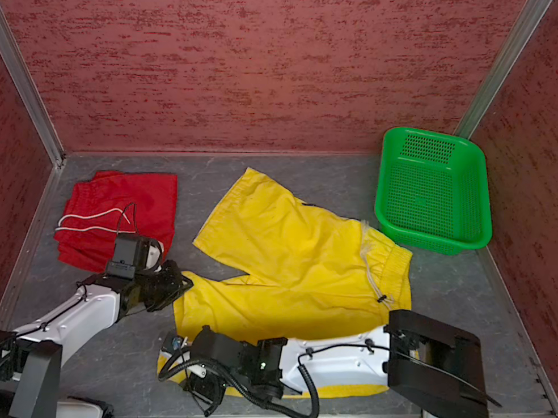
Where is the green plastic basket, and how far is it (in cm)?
(433, 194), 113.7 cm
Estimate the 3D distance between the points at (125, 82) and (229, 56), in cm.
28.5
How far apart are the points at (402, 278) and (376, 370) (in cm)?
51.6
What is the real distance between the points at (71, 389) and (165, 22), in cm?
81.4
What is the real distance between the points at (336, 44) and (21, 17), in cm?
74.0
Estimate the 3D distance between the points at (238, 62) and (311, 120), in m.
0.279
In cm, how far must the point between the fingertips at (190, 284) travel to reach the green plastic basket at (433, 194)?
71.6
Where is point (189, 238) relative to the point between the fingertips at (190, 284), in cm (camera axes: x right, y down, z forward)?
-1.6, -8.8, 12.8
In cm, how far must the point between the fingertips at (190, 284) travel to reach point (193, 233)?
18.4
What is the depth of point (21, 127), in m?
1.084
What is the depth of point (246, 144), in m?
1.249
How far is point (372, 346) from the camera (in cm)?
49.6
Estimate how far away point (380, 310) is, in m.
0.917
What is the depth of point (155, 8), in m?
0.917
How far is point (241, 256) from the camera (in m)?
1.012
